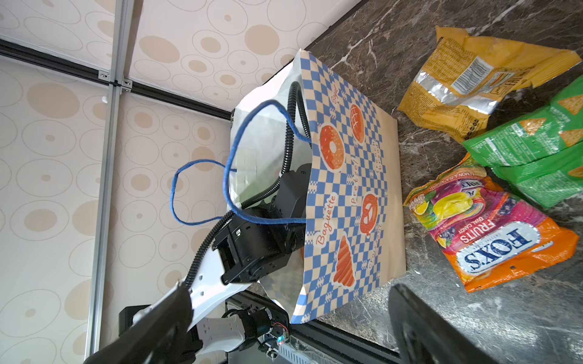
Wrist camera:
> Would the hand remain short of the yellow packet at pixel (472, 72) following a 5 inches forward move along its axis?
yes
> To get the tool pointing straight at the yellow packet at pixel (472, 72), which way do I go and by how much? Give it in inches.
right: 10.4 and up: 3.4
